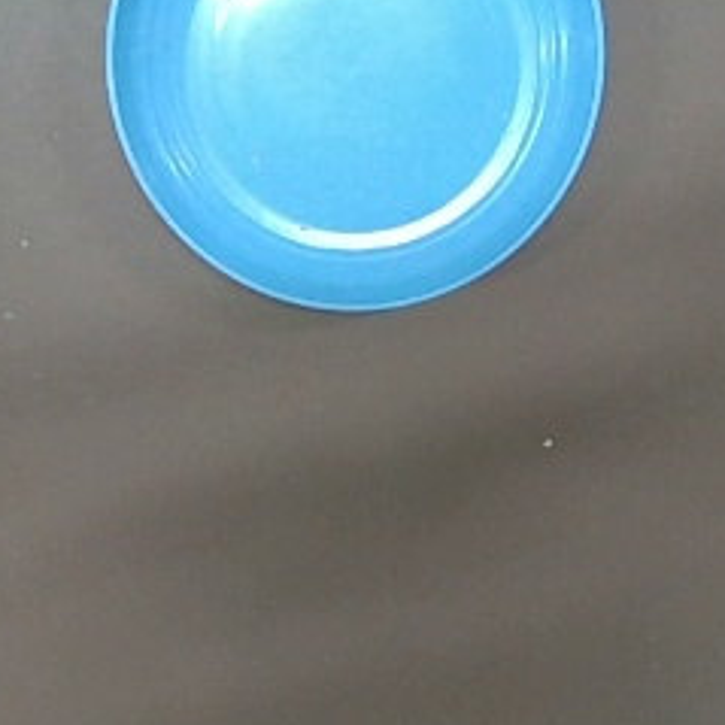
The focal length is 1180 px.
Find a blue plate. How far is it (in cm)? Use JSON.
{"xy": [356, 19], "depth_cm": 47.9}
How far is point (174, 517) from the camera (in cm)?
54.2
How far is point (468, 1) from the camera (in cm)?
47.8
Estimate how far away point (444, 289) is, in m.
0.50
